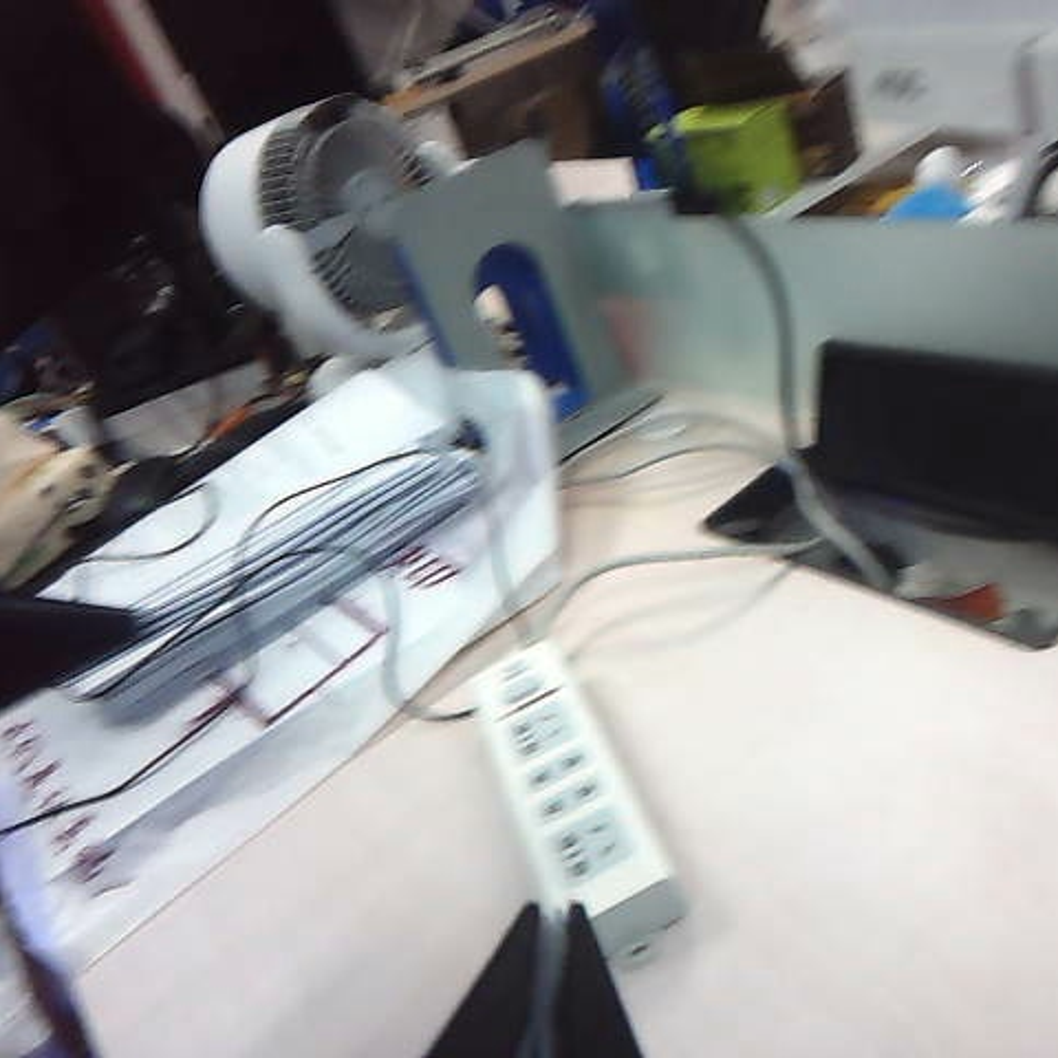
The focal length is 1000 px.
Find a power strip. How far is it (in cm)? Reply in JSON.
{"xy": [596, 854], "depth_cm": 44.4}
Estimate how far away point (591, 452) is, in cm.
84.4
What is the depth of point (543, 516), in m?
0.691
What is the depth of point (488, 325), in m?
0.857
